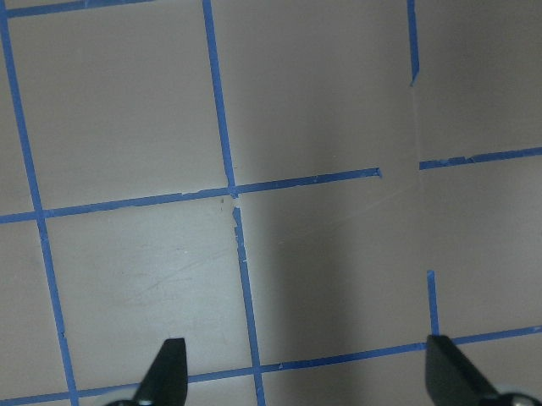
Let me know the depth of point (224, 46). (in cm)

It's roughly 46.7 centimeters from the lens.

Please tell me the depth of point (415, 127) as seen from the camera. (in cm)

48.7 centimeters from the camera.

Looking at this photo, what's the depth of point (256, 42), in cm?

Estimated at 46.8 centimeters.

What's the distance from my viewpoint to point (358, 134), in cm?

About 48.5 centimeters.

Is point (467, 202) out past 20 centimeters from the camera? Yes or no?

yes

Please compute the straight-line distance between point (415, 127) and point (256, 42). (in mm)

Straight line: 220 millimeters.

